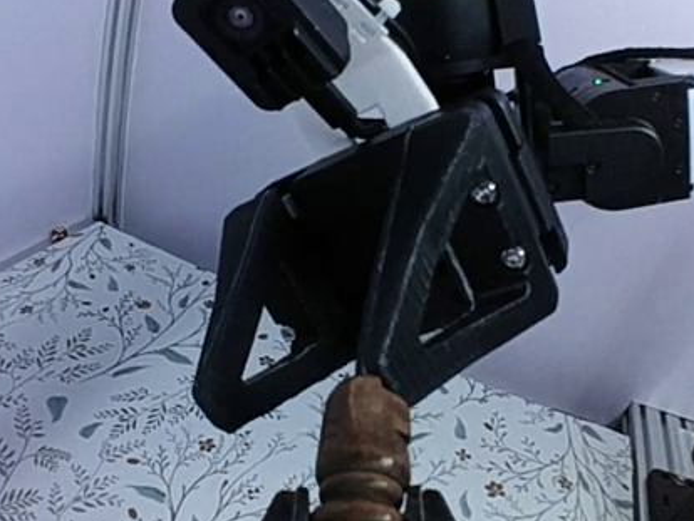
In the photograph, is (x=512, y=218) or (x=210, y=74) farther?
(x=210, y=74)

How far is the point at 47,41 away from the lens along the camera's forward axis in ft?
1.822

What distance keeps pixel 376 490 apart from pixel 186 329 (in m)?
0.517

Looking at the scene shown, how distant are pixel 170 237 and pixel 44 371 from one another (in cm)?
32.0

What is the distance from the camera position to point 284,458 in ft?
1.492

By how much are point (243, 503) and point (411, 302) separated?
1.140ft

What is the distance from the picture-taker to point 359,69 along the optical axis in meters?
0.175

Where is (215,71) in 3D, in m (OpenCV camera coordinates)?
(-0.157, -0.223, 0.641)

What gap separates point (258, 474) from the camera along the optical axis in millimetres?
433

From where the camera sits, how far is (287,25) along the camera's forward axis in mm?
152

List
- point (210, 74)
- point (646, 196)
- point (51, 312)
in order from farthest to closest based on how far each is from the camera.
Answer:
point (210, 74), point (51, 312), point (646, 196)

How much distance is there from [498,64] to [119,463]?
38.6cm

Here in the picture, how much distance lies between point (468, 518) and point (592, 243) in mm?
312

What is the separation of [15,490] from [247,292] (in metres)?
0.330

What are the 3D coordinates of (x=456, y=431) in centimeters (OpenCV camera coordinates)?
(10.5, 16.5, 52.8)

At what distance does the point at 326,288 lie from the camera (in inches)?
7.70

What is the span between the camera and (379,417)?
9.5cm

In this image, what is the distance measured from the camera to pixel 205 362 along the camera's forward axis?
144mm

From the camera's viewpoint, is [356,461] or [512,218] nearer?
[356,461]

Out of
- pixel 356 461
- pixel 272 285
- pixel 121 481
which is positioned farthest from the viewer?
pixel 121 481

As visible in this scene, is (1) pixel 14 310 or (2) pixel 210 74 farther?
(2) pixel 210 74

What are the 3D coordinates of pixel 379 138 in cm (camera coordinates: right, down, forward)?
(1.0, -3.7, 16.9)

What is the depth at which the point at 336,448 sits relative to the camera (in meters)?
0.091
